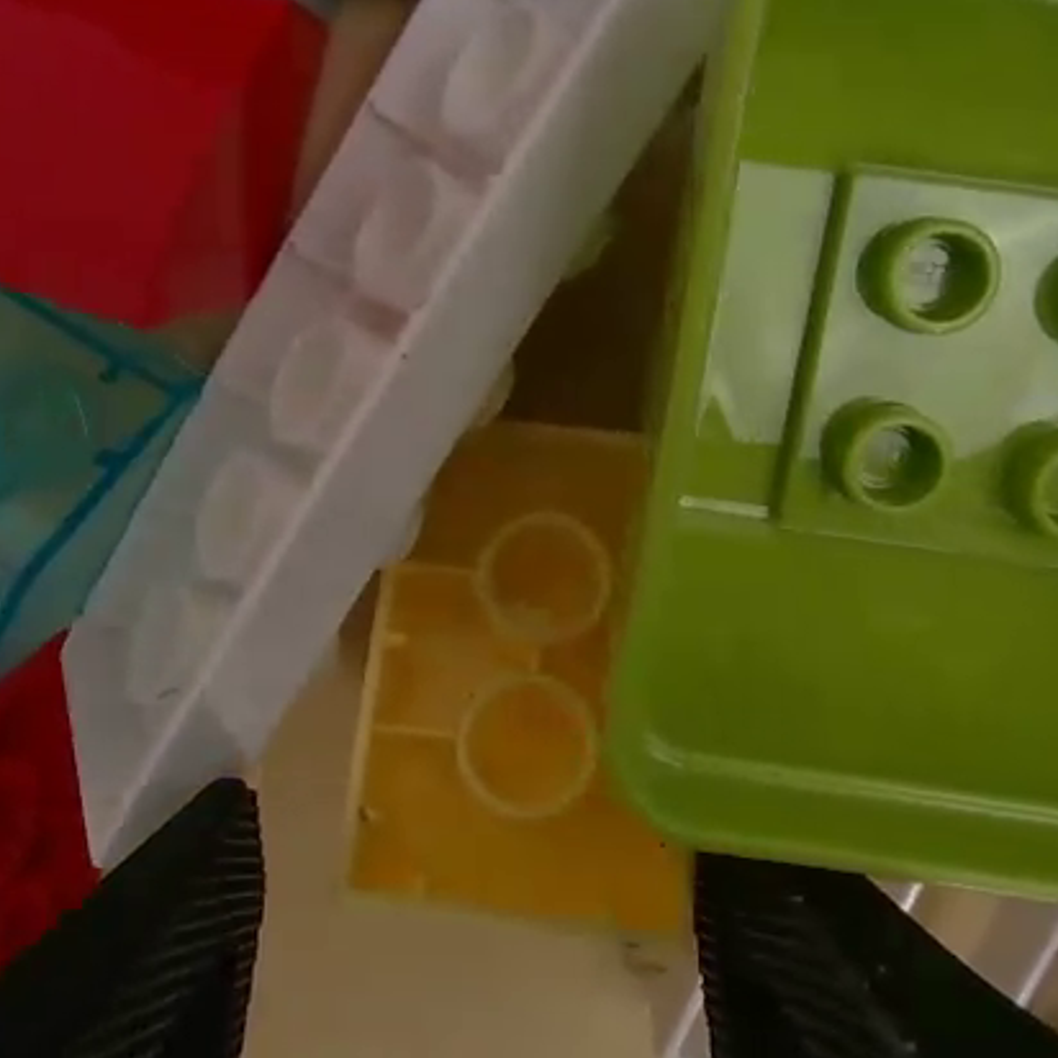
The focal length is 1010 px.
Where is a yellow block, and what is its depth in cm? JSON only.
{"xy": [489, 810], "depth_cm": 9.4}
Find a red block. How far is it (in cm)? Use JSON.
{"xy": [60, 116], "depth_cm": 8.1}
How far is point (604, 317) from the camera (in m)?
0.108
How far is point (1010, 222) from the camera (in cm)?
8.2
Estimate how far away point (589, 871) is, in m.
0.092
